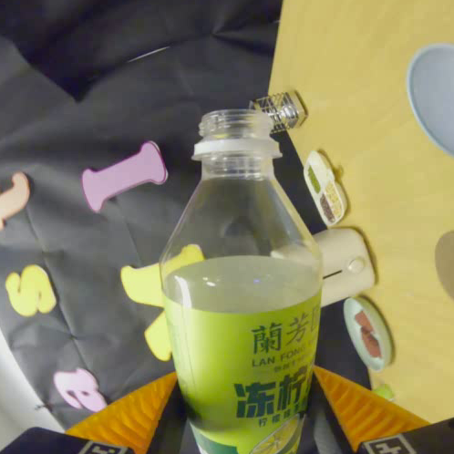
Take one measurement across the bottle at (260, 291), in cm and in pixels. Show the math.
Physical size ≈ 5.3 cm
Opposite edges: (165, 305), (321, 283)
Size in the image = √((321 − 165)² + (305 − 283)²) = 158 px
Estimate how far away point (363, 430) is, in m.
0.076
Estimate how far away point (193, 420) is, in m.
0.110
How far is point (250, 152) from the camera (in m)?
0.097
